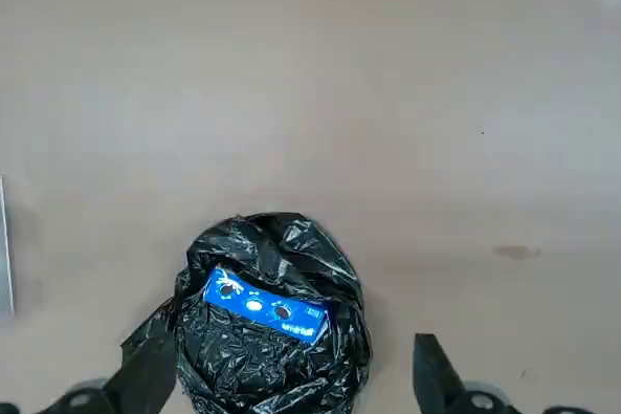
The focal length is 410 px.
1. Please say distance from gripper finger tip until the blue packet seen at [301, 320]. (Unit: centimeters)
Looks like 44.6 cm.
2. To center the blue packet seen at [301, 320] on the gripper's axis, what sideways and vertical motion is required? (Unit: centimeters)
Move 2.3 cm left and 16.5 cm down.
